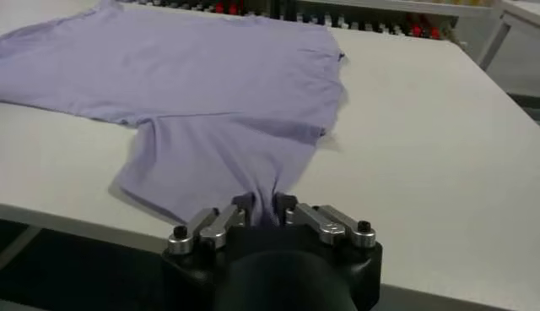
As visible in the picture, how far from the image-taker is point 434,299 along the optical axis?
0.213 metres

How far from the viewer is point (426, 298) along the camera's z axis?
214mm

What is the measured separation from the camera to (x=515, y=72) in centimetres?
198.3

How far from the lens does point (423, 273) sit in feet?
0.733
